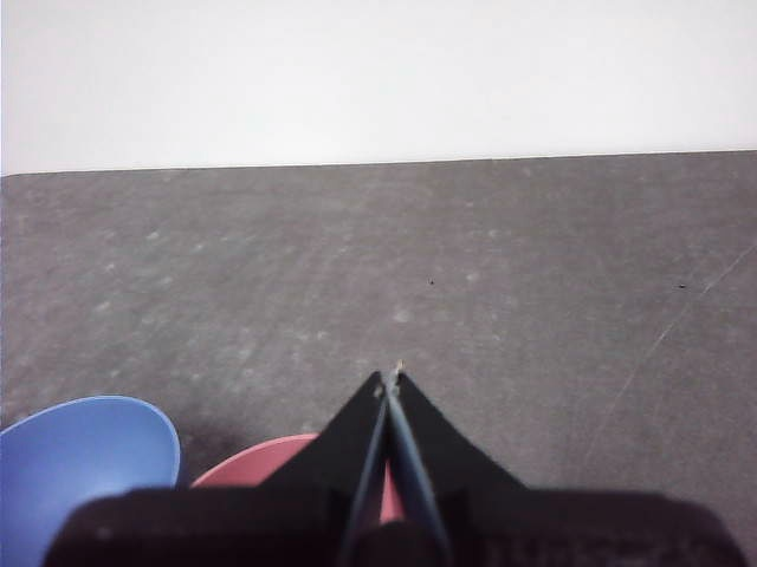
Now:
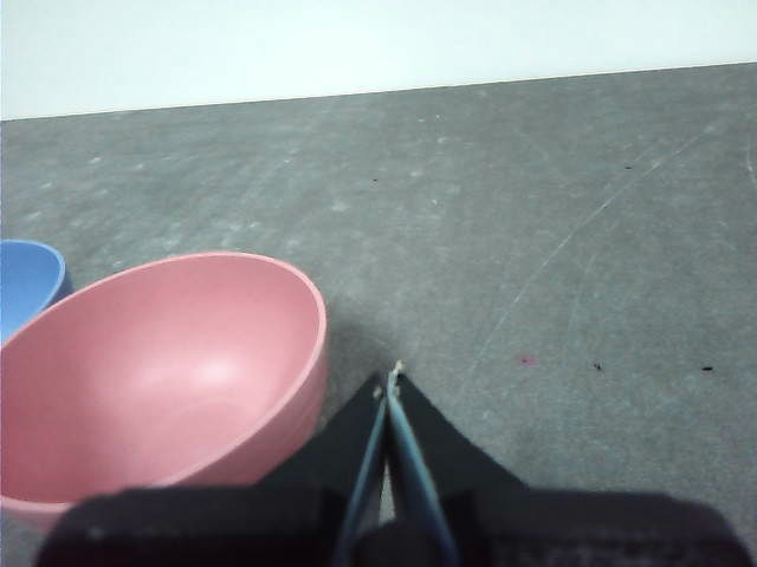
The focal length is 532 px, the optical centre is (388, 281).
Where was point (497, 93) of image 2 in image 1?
[542, 173]
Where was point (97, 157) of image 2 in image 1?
[155, 232]
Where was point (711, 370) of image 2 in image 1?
out of view
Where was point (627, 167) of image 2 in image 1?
[681, 286]
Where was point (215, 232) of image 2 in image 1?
[285, 342]
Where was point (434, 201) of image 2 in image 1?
[494, 316]
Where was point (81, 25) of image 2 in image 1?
[132, 89]
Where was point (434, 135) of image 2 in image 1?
[485, 226]
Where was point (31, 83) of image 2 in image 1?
[80, 139]
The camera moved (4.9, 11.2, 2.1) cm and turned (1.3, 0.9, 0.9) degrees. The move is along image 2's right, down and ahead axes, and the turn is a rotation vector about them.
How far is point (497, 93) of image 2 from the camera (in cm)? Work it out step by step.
Same point in image 1: (542, 173)
Lens distortion: small
Without the rotation = (542, 173) rotated by (-1.3, -0.9, -0.9) degrees = (531, 184)
Disparity in y = 184 - 93 = 91 px
Pixels from centre = 184 - 281 = -97 px
Depth = (focal length * move down - pixels from centre * move ahead) / disparity = (532 * 11.2 - (-97) * 2.1) / 91 = (5958.4 - (-203.7)) / 91 = 6162.1 / 91 = 67.7 cm
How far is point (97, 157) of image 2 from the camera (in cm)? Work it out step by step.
Same point in image 1: (155, 232)
Lens distortion: small
Without the rotation = (155, 232) rotated by (-1.3, -0.9, -0.9) degrees = (145, 248)
Disparity in y = 248 - 157 = 91 px
Pixels from centre = 248 - 281 = -33 px
Depth = (focal length * move down - pixels from centre * move ahead) / disparity = (532 * 11.2 - (-33) * 2.1) / 91 = (5958.4 - (-69.3)) / 91 = 6027.7 / 91 = 66.2 cm
